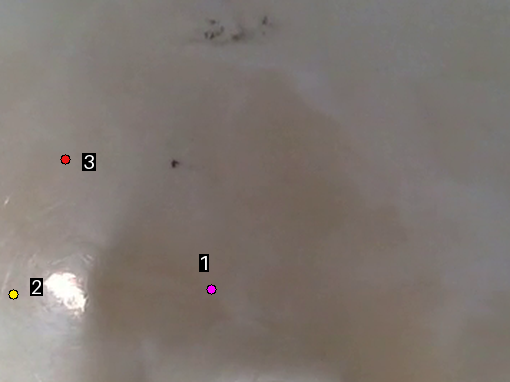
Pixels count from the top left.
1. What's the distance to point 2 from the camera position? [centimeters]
Roughly 9.3 cm.
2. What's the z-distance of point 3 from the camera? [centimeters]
Roughly 8.7 cm.
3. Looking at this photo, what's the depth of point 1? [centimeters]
Roughly 9.1 cm.
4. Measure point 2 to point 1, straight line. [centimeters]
Roughly 3.4 cm.
